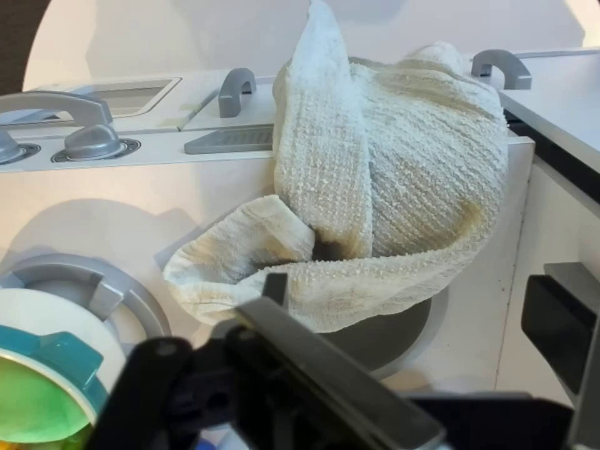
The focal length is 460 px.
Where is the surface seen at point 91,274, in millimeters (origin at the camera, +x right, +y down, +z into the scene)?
(-136, 33, 306)

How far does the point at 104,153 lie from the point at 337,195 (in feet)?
0.55

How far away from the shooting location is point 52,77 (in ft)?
2.29

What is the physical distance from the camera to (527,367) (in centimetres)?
30.9

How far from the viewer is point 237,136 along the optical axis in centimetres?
32.9

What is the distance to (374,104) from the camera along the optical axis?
28.9 cm

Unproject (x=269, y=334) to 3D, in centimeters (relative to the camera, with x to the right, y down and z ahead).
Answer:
(-0.7, 2.6, 11.0)

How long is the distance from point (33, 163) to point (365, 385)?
29.7cm

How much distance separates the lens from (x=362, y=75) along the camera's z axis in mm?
319

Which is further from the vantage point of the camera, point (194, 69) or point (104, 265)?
point (194, 69)

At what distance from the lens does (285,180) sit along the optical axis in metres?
0.27

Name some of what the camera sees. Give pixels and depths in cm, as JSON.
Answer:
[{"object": "sink", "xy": [400, 335], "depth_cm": 33.2}, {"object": "towel", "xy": [395, 182], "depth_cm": 26.4}]

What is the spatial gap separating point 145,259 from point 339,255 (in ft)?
0.43

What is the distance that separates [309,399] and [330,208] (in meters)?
0.19

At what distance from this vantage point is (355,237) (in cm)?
27.8

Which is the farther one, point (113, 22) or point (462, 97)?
point (113, 22)

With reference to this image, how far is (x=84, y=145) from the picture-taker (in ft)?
1.04
